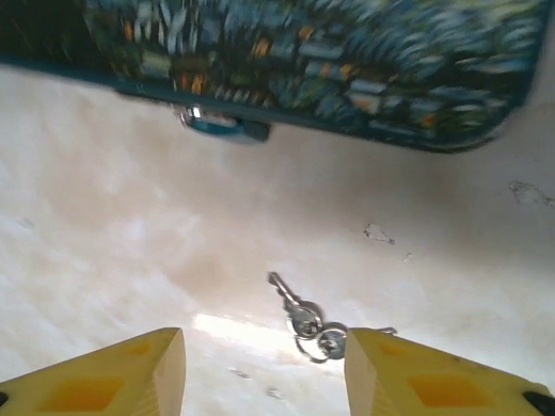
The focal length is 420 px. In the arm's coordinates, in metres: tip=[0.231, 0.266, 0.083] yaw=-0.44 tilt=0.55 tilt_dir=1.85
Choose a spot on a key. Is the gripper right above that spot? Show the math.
Key: at (301, 316)
Where the gripper would land: (337, 272)
Offset right in the picture: about -0.015 m
Offset up in the picture: about -0.019 m
Picture right, in the arm's axes = (cos(yaw), sin(yaw)) = (cos(-0.44), sin(-0.44)) = (0.905, -0.426)
Picture up, in the arm's axes = (-sin(yaw), cos(yaw)) = (0.426, 0.905)
Move = offset right * picture right + offset up * picture up = -0.015 * (0.905, -0.426) + (-0.019) * (0.426, 0.905) = (-0.022, -0.011) m
New position = tip + move = (0.231, 0.266) + (-0.022, -0.011) = (0.209, 0.255) m
Distance to move = sqrt((-0.022)^2 + (-0.011)^2) = 0.025 m
Lined up (within 0.02 m)? 0.025 >= 0.02, so no
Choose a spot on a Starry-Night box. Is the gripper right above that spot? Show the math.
Starry-Night box: at (272, 15)
Where the gripper would land: (337, 272)
Offset right in the picture: about 0.001 m
Offset up in the picture: about 0.072 m
Picture right, in the arm's axes = (cos(yaw), sin(yaw)) = (cos(-0.44), sin(-0.44)) = (0.905, -0.426)
Picture up, in the arm's axes = (-sin(yaw), cos(yaw)) = (0.426, 0.905)
Move = offset right * picture right + offset up * picture up = 0.001 * (0.905, -0.426) + 0.072 * (0.426, 0.905) = (0.032, 0.065) m
New position = tip + move = (0.231, 0.266) + (0.032, 0.065) = (0.263, 0.331) m
Distance to move = sqrt(0.032^2 + 0.065^2) = 0.072 m
Lined up (within 0.02 m)? 0.072 >= 0.02, so no
